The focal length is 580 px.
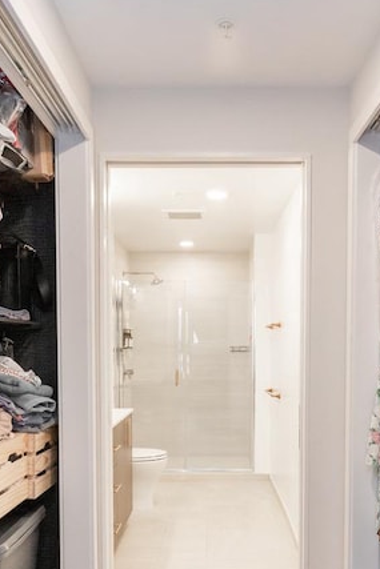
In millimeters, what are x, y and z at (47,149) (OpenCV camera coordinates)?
(-533, -490, 2324)

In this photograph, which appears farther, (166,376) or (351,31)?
(166,376)

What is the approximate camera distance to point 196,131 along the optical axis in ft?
8.14

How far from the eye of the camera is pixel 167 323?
6081 millimetres

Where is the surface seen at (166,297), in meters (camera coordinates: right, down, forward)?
(-0.24, 0.17, 6.12)

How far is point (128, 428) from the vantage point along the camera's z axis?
4118mm

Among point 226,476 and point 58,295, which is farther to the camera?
point 226,476

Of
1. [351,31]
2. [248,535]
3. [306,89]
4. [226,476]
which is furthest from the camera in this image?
[226,476]

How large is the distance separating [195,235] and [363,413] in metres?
3.43

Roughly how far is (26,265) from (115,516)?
1.80 metres

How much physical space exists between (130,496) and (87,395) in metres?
2.01

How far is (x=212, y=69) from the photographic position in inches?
92.4

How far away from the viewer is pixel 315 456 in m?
2.34

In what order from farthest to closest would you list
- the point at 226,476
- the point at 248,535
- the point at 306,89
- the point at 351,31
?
the point at 226,476, the point at 248,535, the point at 306,89, the point at 351,31

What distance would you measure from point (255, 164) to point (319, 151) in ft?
0.88

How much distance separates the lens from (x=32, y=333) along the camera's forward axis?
242 cm

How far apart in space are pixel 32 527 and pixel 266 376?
11.8 feet

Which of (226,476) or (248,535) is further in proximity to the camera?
(226,476)

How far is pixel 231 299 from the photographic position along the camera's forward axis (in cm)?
600

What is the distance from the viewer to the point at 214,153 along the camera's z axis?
2467 mm

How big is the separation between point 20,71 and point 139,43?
514 millimetres

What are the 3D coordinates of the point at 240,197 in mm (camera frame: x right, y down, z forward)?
(374, -592, 4255)

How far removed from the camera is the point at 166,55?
224 cm
